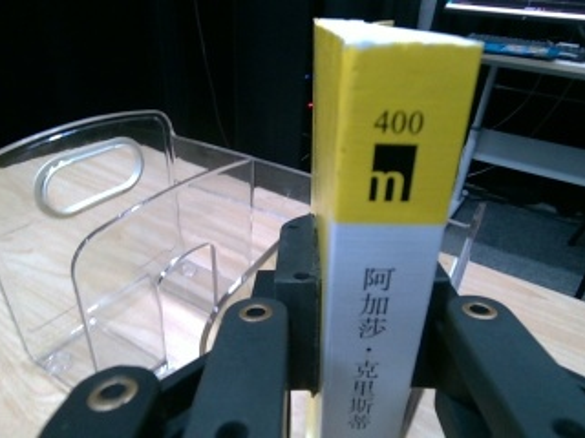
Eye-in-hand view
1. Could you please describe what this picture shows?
A dark robotic gripper is holding an upright object with a printed spine beside a transparent divided container on a light wooden surface.
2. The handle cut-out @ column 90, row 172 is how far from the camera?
0.28 metres
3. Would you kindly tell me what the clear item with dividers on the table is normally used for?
It is normally used for storing and organising things.
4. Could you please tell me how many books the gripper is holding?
It is holding one book.
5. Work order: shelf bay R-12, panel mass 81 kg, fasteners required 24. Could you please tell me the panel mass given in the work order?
81 kg
